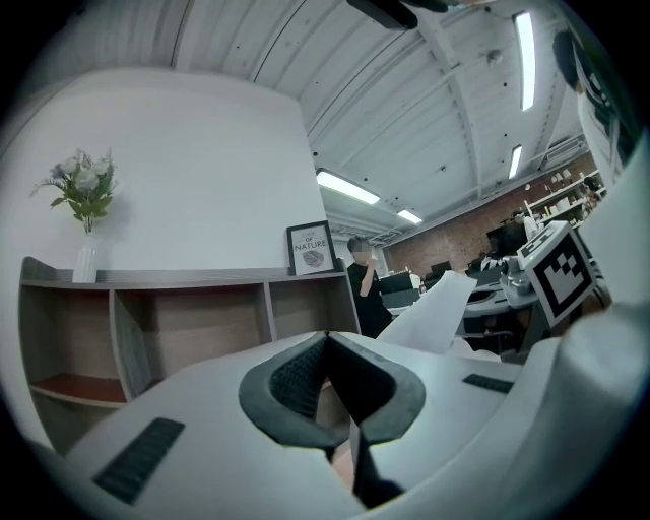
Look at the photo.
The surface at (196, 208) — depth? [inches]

15.0

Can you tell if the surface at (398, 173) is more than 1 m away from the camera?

yes

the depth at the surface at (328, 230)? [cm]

55.0

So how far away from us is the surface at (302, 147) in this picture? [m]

0.796

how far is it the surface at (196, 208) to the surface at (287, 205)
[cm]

33.4

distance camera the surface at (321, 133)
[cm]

152.8

